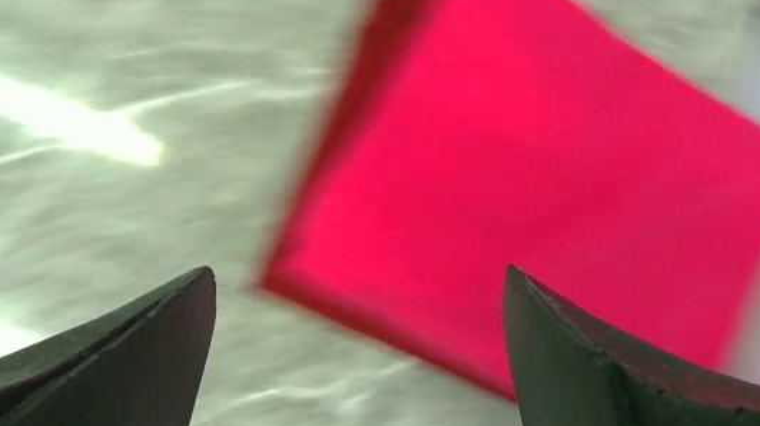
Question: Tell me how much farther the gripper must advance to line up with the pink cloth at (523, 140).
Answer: approximately 15.2 centimeters

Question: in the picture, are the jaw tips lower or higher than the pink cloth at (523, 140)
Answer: lower

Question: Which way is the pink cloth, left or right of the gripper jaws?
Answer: right

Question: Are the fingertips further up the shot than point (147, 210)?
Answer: no

